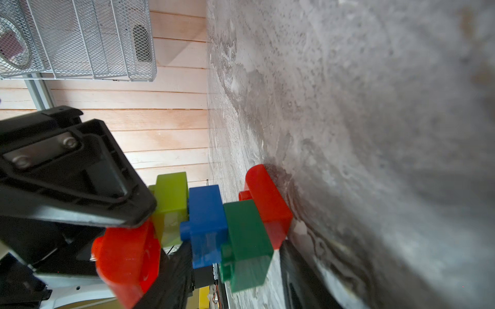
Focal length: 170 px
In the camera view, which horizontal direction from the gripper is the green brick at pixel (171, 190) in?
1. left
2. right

1.

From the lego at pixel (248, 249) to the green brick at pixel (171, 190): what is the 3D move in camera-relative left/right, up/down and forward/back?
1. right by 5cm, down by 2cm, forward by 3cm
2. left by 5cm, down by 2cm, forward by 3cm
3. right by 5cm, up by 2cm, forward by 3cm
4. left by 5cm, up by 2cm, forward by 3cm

4.

